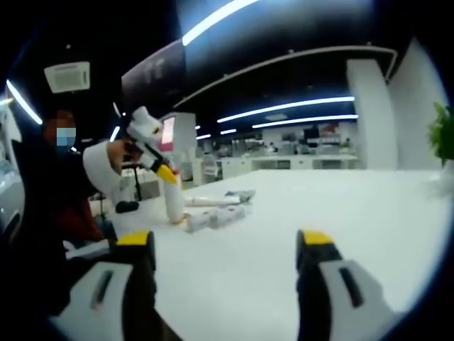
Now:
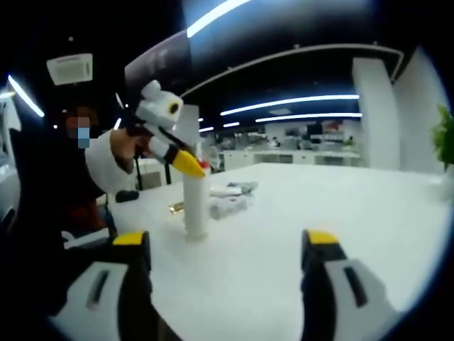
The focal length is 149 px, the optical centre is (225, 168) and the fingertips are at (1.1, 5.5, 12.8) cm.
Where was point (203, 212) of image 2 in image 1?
[202, 222]
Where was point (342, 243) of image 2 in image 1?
[338, 244]
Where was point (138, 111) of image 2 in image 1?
[129, 130]
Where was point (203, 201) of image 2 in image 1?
[202, 211]
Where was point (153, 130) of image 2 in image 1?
[141, 146]
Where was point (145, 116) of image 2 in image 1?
[134, 134]
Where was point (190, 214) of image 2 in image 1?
[190, 225]
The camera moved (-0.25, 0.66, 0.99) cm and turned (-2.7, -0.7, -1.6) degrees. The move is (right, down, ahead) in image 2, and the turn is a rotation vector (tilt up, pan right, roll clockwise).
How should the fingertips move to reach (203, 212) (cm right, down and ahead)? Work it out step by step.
In image 1: (202, 222)
Lens distortion: small
Corrected for the turn = (202, 222) rotated by (2.7, 0.7, 1.6) degrees = (203, 213)
Shift in y = 213 - 212 = 1 px, too small to triangulate
Depth by eye ≈ 24.1 cm
Right of the camera ≈ -3.8 cm
Down from the camera ≈ 7.4 cm
From the fingertips = (right, down, depth) - fingertips = (-3.8, 7.4, 24.1) - (1.1, 5.5, 12.8) = (-4.9, 1.9, 11.3) cm
Between the fingers? no
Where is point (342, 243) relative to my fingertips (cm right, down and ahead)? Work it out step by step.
In image 1: (338, 244)
Lens distortion: too large to triangulate
Depth by eye ≈ 16.5 cm
Right of the camera ≈ 19.4 cm
Down from the camera ≈ 12.3 cm
From the fingertips = (right, down, depth) - fingertips = (19.4, 12.3, 16.5) - (1.1, 5.5, 12.8) = (18.3, 6.8, 3.7) cm
Between the fingers? no
